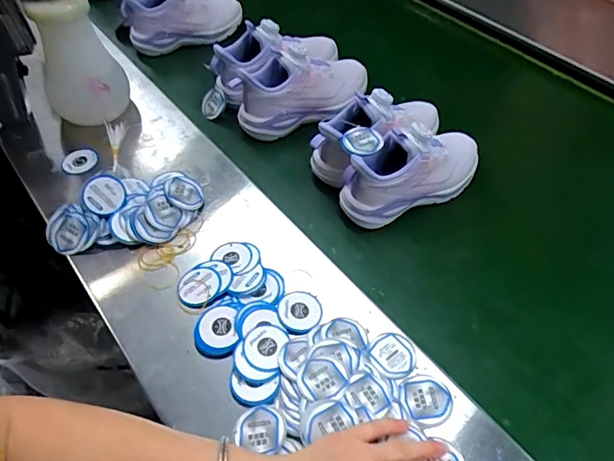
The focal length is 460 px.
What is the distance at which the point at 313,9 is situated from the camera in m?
1.136

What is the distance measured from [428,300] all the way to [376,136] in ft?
0.672

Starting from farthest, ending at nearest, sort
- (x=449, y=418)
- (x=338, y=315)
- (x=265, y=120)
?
(x=265, y=120) → (x=338, y=315) → (x=449, y=418)

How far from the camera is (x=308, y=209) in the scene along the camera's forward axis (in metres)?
0.611

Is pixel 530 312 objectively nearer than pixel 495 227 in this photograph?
Yes

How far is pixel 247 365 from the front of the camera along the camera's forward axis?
0.440 m

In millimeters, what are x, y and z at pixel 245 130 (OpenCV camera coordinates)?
(-90, -146, 674)

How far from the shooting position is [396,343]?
0.461 meters

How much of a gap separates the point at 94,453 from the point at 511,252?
473mm

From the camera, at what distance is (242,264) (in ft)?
1.693

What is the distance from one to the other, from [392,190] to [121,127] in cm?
33.0

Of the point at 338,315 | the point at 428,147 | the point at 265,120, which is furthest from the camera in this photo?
the point at 265,120

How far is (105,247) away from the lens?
0.529m

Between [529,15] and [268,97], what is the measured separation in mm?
639

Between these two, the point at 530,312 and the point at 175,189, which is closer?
the point at 530,312

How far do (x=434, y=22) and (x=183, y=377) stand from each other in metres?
0.734

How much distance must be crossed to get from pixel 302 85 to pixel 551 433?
0.508 metres

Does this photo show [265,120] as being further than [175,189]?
Yes

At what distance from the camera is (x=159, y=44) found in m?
0.757

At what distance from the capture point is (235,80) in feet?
2.004

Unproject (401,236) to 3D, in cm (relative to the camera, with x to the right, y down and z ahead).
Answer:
(11.9, 0.8, 57.9)

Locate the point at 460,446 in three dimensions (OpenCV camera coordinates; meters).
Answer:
(0.137, 0.192, 0.406)

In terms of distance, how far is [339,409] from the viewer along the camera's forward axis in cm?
40.8
